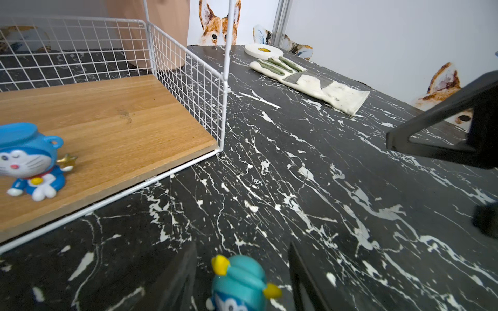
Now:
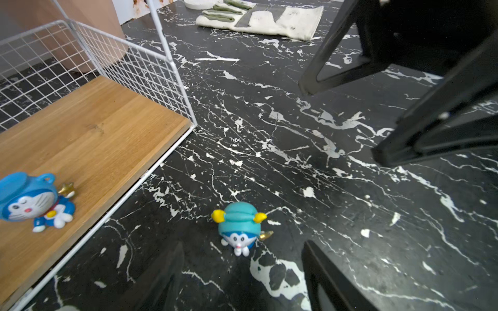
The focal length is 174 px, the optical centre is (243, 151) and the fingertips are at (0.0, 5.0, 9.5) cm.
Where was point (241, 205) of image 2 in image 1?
[251, 263]
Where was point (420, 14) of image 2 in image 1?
out of view
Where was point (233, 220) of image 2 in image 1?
[236, 279]
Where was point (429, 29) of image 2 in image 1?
out of view
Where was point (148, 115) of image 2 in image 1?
[179, 123]
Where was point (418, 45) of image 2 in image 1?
out of view
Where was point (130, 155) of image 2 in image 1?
[145, 153]
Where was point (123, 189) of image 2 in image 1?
[122, 186]
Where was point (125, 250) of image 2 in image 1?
[89, 260]
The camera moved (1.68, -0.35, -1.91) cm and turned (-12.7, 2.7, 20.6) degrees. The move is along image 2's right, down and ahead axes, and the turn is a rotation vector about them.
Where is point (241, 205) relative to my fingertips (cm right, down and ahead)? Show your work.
In image 1: (251, 263)
Lens distortion: small
Corrected for the turn = (251, 263) rotated by (12.7, -2.7, -20.6) degrees = (271, 208)
Disparity in x = 271 - 241 = 30 px
Pixels from centre = 271 - 243 = 28 px
Depth = (focal length * move right - pixels from centre * move ahead) / disparity = (174 * 1.68 - 28 * (-1.91)) / 30 = (292.32 - (-53.48)) / 30 = 345.8 / 30 = 11.5 cm
Right of the camera ≈ -0.1 cm
Down from the camera ≈ 3.3 cm
From the fingertips = (right, down, depth) - fingertips = (-0.1, 3.3, 11.5) - (0.0, 5.0, 9.5) = (-0.1, -1.7, 2.0) cm
Between the fingers? no
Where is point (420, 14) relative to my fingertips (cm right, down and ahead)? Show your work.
In image 1: out of view, so can't triangulate
Depth by eye ≈ 11.1 cm
Right of the camera ≈ 11.3 cm
Down from the camera ≈ -8.2 cm
From the fingertips = (right, down, depth) - fingertips = (11.3, -8.2, 11.1) - (0.0, 5.0, 9.5) = (11.3, -13.2, 1.6) cm
Between the fingers? no
